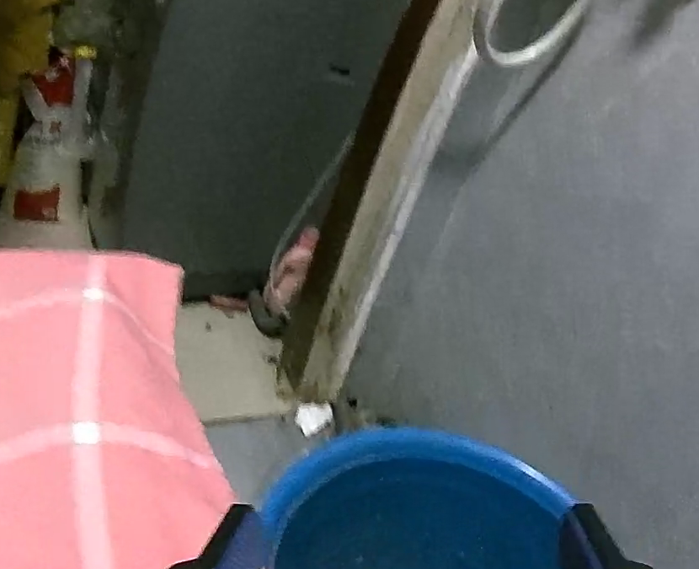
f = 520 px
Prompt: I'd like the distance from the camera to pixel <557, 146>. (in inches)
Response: Approx. 27.7 inches

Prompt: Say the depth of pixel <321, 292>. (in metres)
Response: Approx. 0.954 metres

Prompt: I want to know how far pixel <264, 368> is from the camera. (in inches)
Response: Approx. 43.1 inches

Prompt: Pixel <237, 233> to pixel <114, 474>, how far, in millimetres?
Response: Approx. 1018 millimetres

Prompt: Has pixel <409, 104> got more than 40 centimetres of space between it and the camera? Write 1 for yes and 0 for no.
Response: 1

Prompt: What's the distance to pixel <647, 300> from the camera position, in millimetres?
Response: Approx. 573 millimetres

